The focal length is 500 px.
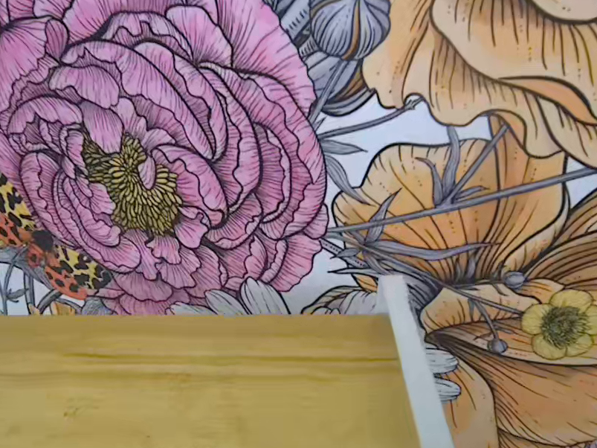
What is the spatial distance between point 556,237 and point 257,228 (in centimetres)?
23.0

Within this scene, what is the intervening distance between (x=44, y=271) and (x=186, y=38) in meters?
0.319

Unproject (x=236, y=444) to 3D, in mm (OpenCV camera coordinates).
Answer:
(-27, 88, 200)

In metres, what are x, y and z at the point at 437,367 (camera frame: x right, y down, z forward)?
(0.127, 0.125, 0.455)

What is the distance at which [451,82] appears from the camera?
13.50 inches

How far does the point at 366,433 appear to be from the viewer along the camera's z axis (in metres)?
0.207

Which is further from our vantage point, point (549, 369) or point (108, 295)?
point (108, 295)

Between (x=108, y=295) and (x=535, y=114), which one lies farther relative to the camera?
(x=108, y=295)

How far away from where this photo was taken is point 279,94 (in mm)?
379

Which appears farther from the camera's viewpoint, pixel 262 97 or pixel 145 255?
pixel 145 255

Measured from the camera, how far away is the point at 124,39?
39.4 cm

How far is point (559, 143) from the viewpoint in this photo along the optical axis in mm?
340

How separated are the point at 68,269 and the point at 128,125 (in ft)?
0.656

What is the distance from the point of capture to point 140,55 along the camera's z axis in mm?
396

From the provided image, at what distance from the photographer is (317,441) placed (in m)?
0.204

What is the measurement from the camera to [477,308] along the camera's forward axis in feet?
1.354

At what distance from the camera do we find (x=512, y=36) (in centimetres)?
32.2

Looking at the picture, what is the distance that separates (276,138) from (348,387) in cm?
21.6

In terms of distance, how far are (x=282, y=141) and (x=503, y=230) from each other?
0.572ft

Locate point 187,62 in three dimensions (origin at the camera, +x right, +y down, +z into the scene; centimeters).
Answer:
(-8.3, -10.7, 38.8)

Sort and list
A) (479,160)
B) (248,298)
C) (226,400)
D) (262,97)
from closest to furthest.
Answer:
(226,400) < (479,160) < (262,97) < (248,298)

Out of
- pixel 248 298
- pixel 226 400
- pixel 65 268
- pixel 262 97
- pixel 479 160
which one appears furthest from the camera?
pixel 65 268

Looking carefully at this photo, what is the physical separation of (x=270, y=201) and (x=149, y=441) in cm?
24.6
